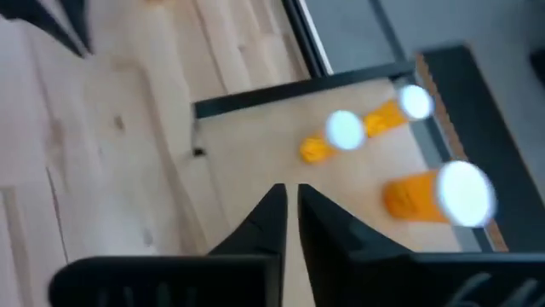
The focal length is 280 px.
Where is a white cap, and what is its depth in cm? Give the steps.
Location: (464, 188)
Endpoints: (465, 162), (465, 226)
Size in pixels = 226 − 162 = 64 px
Physical size ≈ 4.4 cm
Depth = focal length × physical size / size in pixels = 280 × 4.4 / 64 = 19.2 cm
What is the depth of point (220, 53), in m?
0.397
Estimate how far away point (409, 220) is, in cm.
23.9
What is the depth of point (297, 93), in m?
0.208
